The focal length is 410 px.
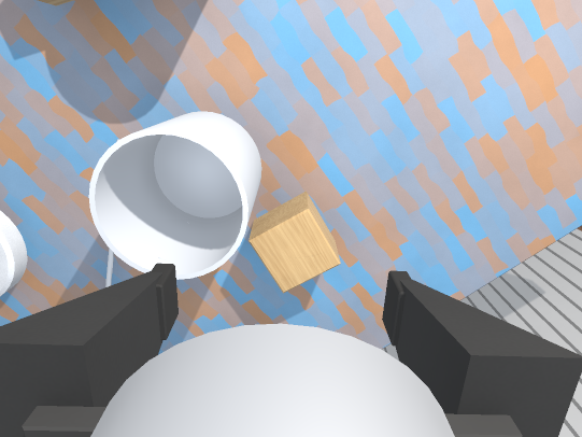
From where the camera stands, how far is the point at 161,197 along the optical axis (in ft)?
1.049

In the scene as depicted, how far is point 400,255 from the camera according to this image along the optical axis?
1.138 ft

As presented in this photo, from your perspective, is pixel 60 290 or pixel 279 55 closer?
pixel 279 55

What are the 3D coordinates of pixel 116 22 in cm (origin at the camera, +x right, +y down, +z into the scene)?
(-11.9, -13.5, 29.1)

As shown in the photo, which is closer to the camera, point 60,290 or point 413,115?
point 413,115

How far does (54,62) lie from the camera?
30.0cm

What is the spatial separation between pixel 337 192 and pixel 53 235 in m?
0.235

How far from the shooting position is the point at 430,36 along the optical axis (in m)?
0.293

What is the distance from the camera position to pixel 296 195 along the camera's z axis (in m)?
0.330

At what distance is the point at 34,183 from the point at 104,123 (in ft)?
0.253

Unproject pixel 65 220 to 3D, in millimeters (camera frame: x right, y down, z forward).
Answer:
(-183, 2, 338)

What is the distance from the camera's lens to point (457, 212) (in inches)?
13.16

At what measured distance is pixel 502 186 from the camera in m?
0.327

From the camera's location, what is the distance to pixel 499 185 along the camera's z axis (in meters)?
0.327

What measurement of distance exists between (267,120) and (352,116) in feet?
0.208
